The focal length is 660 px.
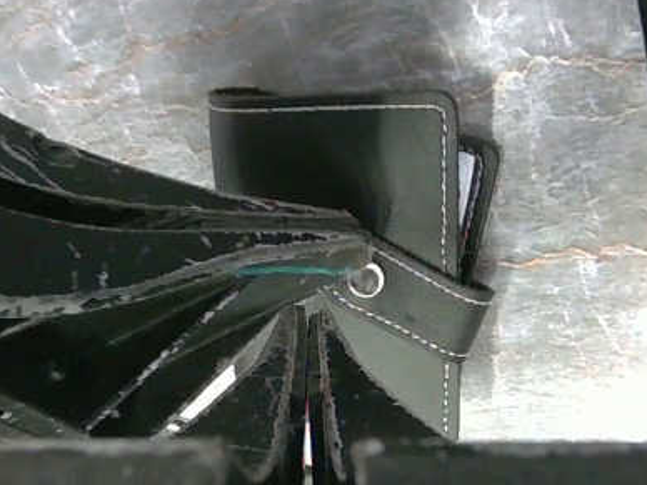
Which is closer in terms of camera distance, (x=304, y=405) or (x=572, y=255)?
(x=304, y=405)

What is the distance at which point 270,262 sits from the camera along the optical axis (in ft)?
0.476

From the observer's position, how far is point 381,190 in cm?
16.9

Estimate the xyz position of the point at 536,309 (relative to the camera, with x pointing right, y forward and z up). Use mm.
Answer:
(59, 183, -19)

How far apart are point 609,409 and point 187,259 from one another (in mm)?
132

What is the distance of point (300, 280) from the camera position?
16.1cm

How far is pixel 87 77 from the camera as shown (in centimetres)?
21.2

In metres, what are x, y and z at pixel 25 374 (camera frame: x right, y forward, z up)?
(-0.054, 0.117, -0.024)

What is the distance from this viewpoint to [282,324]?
5.26 inches

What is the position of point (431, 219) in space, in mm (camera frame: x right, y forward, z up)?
(27, 166, 6)

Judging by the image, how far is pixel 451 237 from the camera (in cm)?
16.6

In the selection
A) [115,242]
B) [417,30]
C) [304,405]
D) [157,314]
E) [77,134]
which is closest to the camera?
[304,405]

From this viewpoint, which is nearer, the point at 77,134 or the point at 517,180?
the point at 517,180

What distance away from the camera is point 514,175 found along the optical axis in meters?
0.169

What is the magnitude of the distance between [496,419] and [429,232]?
0.074 metres

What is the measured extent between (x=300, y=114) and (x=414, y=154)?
0.032 meters

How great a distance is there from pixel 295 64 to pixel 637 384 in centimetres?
12.9

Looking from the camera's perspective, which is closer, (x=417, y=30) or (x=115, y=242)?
(x=115, y=242)

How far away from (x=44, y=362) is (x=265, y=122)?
8.4 centimetres

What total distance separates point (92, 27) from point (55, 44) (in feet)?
0.059

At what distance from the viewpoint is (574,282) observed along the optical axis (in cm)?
17.5

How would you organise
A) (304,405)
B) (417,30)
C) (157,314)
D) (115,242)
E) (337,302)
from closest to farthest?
(304,405) < (115,242) < (157,314) < (417,30) < (337,302)

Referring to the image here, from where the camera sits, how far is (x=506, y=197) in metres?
0.173
